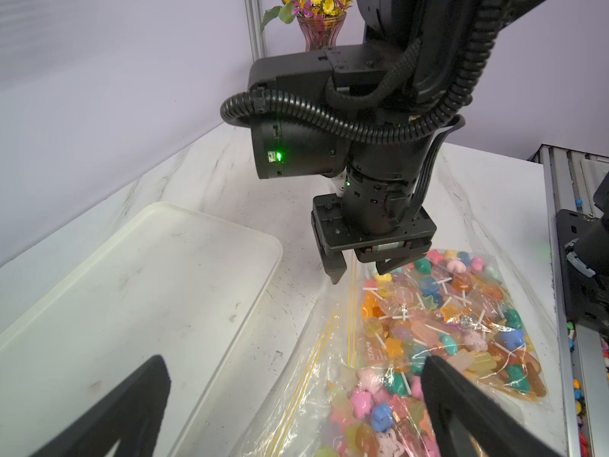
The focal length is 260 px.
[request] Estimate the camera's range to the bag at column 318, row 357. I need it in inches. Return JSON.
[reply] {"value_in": 11.4}
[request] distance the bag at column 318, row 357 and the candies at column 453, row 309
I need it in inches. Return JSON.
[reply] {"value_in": 6.9}
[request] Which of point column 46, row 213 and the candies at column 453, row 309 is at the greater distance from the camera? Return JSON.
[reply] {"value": "point column 46, row 213"}
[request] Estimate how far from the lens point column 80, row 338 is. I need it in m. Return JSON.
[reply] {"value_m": 0.305}
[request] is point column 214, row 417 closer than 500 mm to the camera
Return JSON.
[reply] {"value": true}
